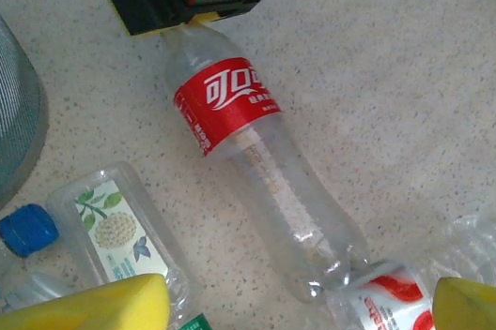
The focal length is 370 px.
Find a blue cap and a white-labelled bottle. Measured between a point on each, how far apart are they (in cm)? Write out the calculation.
Blue cap: pixel (27, 228), depth ≈ 23.2 cm
White-labelled bottle: pixel (121, 237), depth ≈ 22.2 cm
Difference in the image plane ≈ 6.5 cm
Depth difference = 23.2 - 22.2 = 1.0 cm
Total distance = √(difference in the image plane² + depth difference²) = √(6.5² + 1.0²) = 6.6 cm
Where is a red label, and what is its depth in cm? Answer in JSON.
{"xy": [229, 106], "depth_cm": 23.2}
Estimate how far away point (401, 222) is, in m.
0.321
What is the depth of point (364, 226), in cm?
31.5
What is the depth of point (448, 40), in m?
0.413
